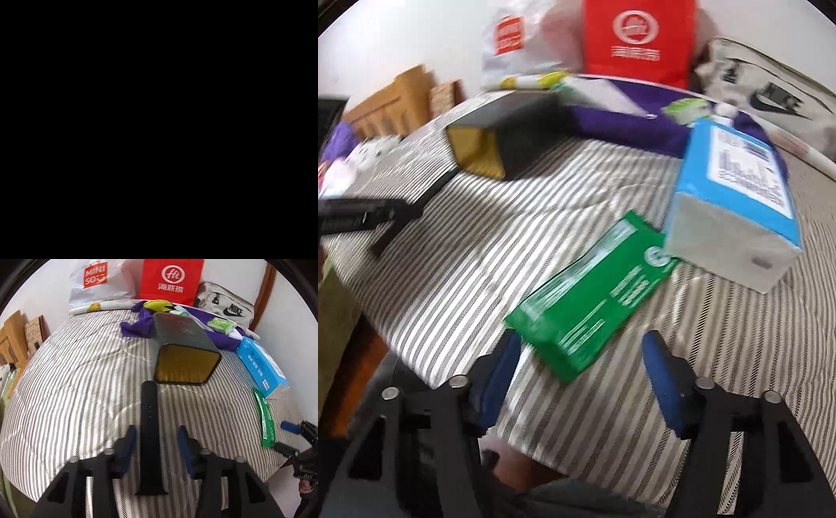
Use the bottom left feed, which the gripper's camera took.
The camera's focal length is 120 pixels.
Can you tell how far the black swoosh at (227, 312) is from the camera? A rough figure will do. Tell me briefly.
Looking through the camera, the black swoosh at (227, 312) is about 37 centimetres away.
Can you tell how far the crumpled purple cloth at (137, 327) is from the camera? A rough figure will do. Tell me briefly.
Looking through the camera, the crumpled purple cloth at (137, 327) is about 20 centimetres away.
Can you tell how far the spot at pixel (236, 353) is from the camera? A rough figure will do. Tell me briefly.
Looking through the camera, the spot at pixel (236, 353) is about 27 centimetres away.
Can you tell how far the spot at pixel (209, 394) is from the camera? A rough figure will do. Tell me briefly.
Looking through the camera, the spot at pixel (209, 394) is about 17 centimetres away.
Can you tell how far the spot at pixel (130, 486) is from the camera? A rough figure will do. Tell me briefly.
Looking through the camera, the spot at pixel (130, 486) is about 9 centimetres away.
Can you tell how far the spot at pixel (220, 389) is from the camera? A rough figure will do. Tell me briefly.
Looking through the camera, the spot at pixel (220, 389) is about 18 centimetres away.
